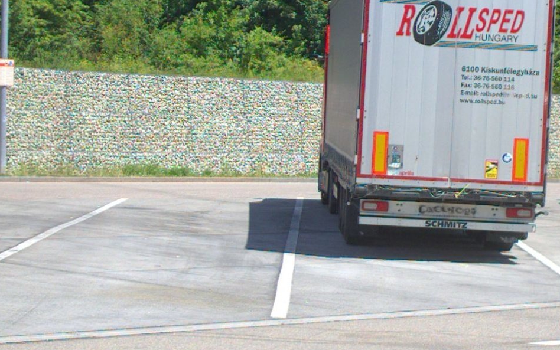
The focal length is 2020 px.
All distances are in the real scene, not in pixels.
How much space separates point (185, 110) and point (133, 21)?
135 inches

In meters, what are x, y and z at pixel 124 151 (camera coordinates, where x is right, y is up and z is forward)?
(-3.91, 0.57, 51.08)

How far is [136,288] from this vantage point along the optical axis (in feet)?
70.0

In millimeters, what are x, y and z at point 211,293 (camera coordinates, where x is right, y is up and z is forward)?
(-723, -1229, 21198)

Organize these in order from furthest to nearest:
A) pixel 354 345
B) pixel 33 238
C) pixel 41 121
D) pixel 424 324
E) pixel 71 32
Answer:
pixel 71 32 → pixel 41 121 → pixel 33 238 → pixel 424 324 → pixel 354 345

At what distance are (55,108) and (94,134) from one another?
1311mm

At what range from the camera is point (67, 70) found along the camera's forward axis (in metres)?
50.3

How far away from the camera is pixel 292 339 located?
16794 millimetres

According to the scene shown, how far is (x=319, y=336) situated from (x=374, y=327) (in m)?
1.20

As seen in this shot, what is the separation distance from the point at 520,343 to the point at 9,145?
33.4 metres

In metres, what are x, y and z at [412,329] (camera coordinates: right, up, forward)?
(1.17, -1.36, 17.89)

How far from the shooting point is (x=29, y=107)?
49352mm

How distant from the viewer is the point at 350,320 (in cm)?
1891

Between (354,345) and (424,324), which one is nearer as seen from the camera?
(354,345)

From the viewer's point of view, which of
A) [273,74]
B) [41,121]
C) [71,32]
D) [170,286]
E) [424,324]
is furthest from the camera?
[273,74]

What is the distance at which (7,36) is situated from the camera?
52.2 m

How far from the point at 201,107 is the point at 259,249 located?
26.1m

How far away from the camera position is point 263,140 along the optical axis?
2145 inches

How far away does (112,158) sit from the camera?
167 ft

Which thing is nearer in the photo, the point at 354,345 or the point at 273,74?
the point at 354,345

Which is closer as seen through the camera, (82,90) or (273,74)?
(82,90)

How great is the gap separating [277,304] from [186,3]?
37.2m

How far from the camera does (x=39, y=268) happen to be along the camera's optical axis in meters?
23.2
